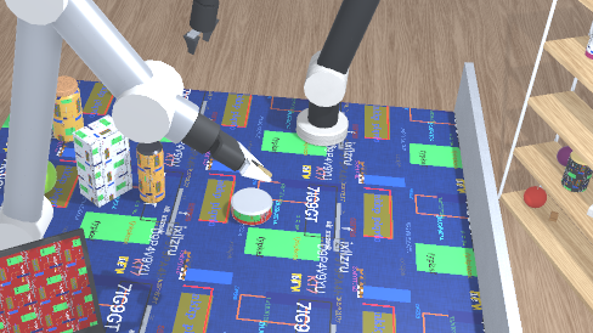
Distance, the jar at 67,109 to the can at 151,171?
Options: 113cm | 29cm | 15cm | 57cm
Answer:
29cm
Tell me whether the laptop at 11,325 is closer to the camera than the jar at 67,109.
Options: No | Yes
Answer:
Yes
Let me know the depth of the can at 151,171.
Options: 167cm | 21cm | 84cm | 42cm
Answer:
167cm
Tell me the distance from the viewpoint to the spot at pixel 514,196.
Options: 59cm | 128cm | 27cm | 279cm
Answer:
279cm
